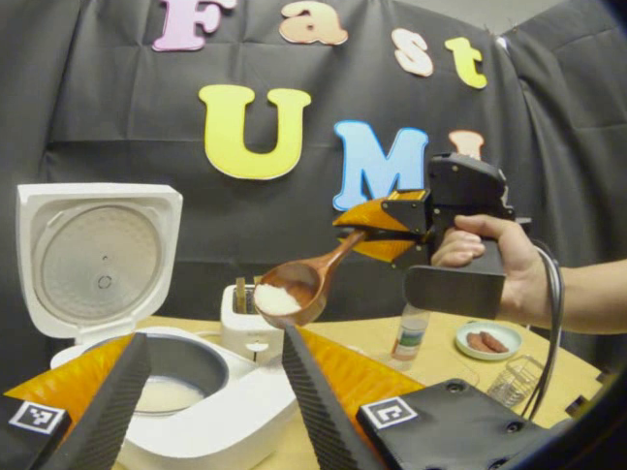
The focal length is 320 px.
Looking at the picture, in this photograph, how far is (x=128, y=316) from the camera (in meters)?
0.43

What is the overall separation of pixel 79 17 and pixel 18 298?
1.19 metres

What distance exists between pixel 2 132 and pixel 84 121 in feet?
0.95

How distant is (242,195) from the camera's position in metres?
0.91

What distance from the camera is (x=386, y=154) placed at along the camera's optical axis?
1.00 meters

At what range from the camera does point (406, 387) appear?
100 millimetres

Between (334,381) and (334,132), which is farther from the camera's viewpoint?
(334,132)

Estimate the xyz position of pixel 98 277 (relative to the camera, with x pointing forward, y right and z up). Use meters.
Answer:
(0.357, -0.297, -0.079)

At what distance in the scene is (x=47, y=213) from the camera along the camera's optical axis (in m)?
0.25

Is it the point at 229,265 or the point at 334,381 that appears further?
the point at 229,265

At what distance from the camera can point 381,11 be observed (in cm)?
93.1

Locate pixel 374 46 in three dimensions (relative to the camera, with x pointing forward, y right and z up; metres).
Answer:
(0.945, 0.294, 0.760)

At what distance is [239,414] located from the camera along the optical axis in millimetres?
272

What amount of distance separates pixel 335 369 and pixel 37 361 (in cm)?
106.7

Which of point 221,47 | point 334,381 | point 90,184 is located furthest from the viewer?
point 221,47

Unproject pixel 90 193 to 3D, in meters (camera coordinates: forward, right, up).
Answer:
(0.291, -0.259, 0.052)

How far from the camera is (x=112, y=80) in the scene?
0.73 meters

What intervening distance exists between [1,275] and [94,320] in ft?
1.66

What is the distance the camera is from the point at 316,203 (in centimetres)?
96.8

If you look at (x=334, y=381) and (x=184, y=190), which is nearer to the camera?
(x=334, y=381)

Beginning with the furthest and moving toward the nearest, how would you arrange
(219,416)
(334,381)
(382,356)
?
(382,356), (219,416), (334,381)

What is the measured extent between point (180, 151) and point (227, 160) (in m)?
0.15

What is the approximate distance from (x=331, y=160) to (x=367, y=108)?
25.4 cm
